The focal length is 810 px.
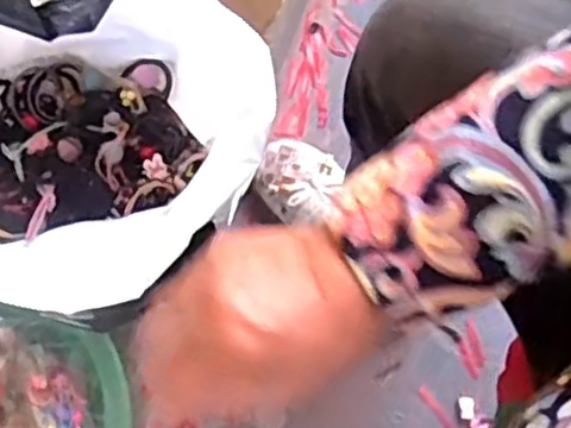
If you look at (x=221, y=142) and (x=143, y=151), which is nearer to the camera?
(x=221, y=142)

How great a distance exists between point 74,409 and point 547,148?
383 mm

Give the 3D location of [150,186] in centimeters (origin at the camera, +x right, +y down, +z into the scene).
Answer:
(-10.7, -2.3, 63.8)

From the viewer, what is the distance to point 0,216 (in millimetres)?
644

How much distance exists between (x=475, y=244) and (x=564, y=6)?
168mm

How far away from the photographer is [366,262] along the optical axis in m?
0.37

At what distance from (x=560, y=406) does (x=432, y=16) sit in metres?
0.21

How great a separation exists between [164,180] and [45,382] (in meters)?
0.18

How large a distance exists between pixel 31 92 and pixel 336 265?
0.42 meters

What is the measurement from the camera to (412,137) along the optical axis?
1.263 feet

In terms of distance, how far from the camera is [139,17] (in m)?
0.61

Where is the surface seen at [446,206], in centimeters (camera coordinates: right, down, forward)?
(6.9, -0.4, 36.2)

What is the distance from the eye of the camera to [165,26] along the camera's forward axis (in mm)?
613

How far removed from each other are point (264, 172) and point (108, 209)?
26.3 cm

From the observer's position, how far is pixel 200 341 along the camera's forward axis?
14.19 inches

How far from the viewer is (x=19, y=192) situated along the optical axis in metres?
0.66

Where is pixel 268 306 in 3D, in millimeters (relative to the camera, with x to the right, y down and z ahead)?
(-8, 40, 364)

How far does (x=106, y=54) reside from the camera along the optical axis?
0.67 m

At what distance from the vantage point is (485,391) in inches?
33.35
